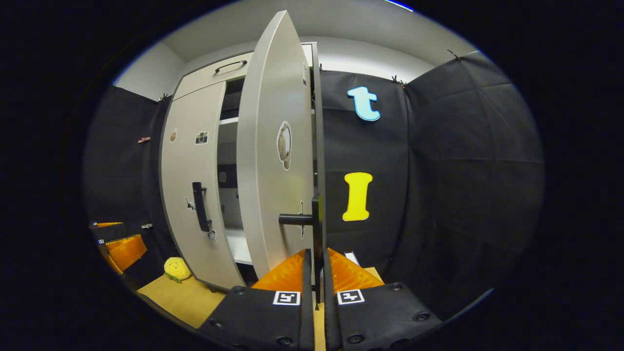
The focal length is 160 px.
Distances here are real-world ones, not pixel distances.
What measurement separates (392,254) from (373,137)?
62.2 centimetres

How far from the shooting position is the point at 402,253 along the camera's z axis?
1.952 ft

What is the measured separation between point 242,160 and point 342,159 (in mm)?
478

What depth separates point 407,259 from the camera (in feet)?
1.975

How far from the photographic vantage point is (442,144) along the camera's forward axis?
48.4 cm

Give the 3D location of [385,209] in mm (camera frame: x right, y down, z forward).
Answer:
(294, 141, 578)

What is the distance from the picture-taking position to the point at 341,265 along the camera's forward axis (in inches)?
3.75

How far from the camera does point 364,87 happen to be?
0.523 metres

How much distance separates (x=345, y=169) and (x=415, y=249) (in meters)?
0.606

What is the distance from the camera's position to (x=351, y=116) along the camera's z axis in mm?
526

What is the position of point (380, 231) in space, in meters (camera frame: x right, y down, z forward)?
(0.283, 0.252, 0.584)

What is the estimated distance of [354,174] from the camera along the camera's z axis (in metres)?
0.548

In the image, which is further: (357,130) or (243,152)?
(357,130)

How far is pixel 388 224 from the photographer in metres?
0.587

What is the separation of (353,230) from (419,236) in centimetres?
37.0

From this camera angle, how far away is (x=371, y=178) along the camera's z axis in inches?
22.06

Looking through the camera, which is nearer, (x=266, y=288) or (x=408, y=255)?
(x=266, y=288)

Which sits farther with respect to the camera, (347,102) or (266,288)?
(347,102)

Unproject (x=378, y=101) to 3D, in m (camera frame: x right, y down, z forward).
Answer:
(0.270, -0.368, 0.534)

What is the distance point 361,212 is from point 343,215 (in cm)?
7.4

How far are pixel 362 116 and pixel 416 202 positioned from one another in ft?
1.547
